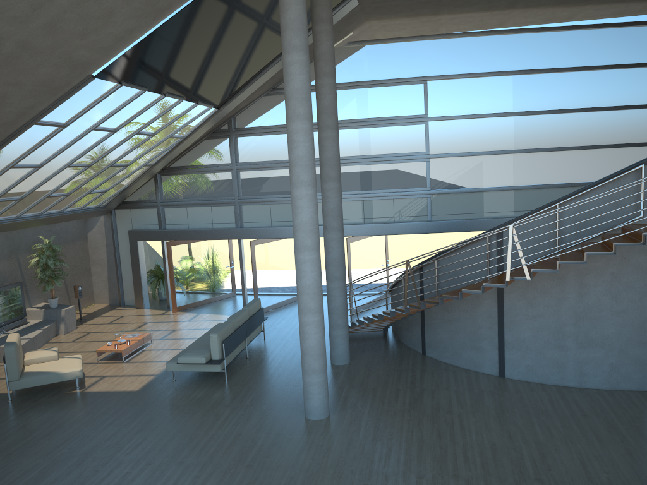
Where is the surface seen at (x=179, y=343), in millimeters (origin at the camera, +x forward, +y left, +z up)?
(12577, 3227, -2262)

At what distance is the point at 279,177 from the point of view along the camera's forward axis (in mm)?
14484

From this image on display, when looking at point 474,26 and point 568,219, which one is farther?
point 474,26

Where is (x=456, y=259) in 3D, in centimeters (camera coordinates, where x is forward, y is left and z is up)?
(990, -235, -30)

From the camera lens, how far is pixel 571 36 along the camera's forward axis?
13305 millimetres

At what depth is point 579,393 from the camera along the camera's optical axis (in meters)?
8.78

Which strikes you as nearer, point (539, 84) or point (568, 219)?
point (568, 219)

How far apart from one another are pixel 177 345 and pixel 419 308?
234 inches

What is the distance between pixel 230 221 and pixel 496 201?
22.6 ft

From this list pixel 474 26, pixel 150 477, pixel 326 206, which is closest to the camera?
pixel 150 477

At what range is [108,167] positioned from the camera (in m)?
12.5

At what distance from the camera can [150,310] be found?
52.0 feet

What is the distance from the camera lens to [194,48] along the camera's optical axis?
9.29m

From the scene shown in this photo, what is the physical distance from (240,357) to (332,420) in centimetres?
358

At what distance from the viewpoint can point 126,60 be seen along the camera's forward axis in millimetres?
8315

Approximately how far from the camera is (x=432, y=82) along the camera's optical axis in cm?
1353

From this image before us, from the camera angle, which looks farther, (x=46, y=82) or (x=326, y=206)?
(x=326, y=206)

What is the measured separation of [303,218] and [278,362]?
4.05 meters

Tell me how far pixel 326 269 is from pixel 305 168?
10.0 ft

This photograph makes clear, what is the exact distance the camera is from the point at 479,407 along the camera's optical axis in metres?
8.48

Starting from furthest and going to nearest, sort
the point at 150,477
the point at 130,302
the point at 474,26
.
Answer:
the point at 130,302 > the point at 474,26 > the point at 150,477

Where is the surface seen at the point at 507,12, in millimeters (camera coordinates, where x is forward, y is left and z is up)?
(13232, -4350, 5439)

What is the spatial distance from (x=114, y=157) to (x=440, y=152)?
7.60 metres
